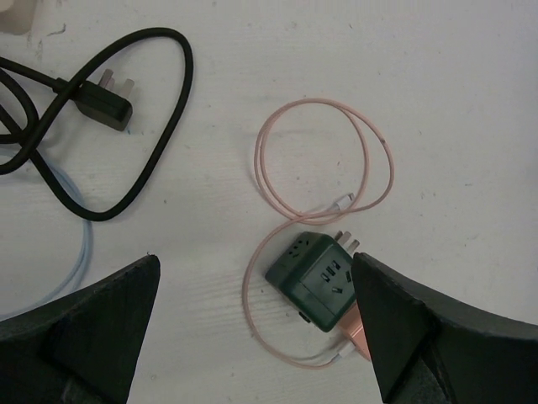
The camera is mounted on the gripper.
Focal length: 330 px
Were the plug seen at (107, 107) exchanged with an item placed at the very middle of the picture, in which direction, left or right, would the plug seen at (107, 107) be carried?
Right.
In standard image coordinates, where y grows downward, which of the plug seen at (107, 107) or the cream power strip seen at (19, 20) has the smaller y value?
The cream power strip.
Tap the plug seen at (107, 107) on its left side, camera view. Does the plug seen at (107, 107) end up farther or closer, relative to the cream power strip seen at (19, 20)?
Farther.
Would pushing the cream power strip seen at (19, 20) toward the gripper mean moving it rightward in the camera's view?
Yes.
